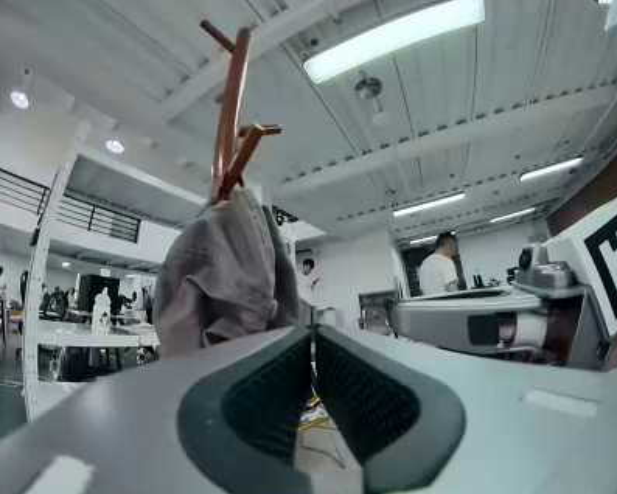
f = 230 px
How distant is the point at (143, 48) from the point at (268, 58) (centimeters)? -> 99cm.
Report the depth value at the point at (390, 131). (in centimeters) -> 238cm.
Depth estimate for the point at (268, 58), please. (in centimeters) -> 144cm.
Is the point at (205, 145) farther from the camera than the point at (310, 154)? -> Nope.
